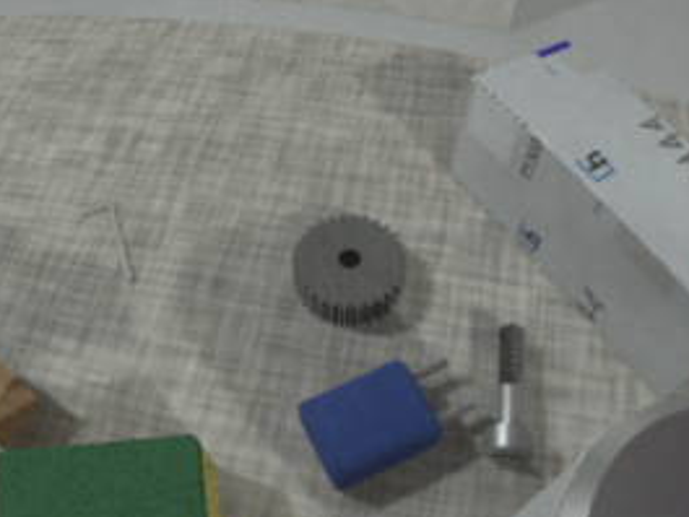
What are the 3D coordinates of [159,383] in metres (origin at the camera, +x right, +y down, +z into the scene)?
(-0.070, 0.046, 0.244)

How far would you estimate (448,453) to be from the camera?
230mm

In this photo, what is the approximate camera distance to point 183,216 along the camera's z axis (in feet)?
0.943

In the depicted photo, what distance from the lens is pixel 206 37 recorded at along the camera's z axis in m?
0.357

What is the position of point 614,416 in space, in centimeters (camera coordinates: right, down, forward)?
(10.3, 6.0, 23.7)

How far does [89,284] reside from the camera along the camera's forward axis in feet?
0.880

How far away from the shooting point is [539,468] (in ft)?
0.742

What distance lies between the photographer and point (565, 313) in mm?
262

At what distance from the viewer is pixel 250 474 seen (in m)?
0.225

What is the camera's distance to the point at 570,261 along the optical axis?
0.253 meters

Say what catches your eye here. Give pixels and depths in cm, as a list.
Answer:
- gear (349,287): 25.1 cm
- bolt (510,403): 22.5 cm
- box (620,211): 21.7 cm
- hex key (118,235): 27.9 cm
- plug (375,422): 21.6 cm
